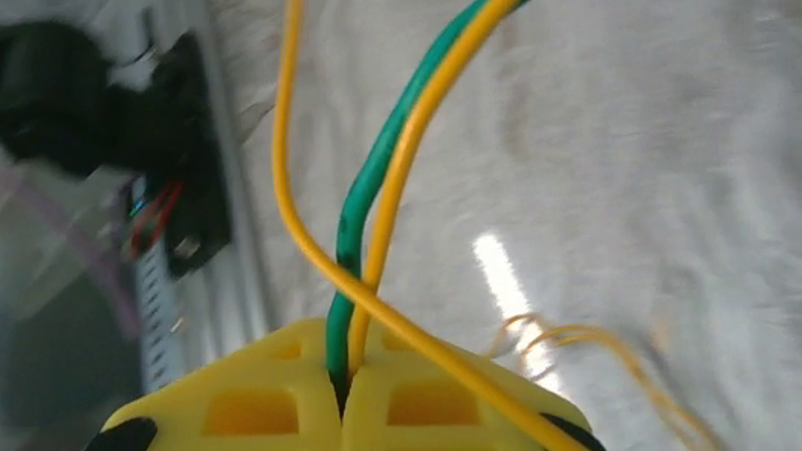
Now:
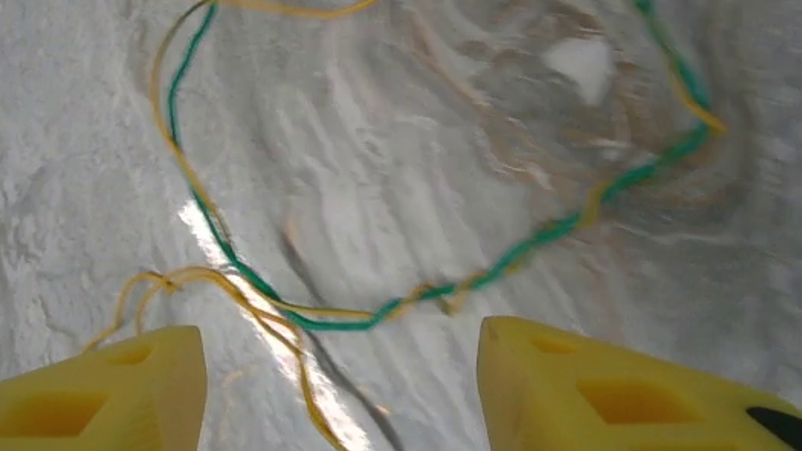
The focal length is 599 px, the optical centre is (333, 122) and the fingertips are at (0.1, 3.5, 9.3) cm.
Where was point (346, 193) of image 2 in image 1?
[735, 307]
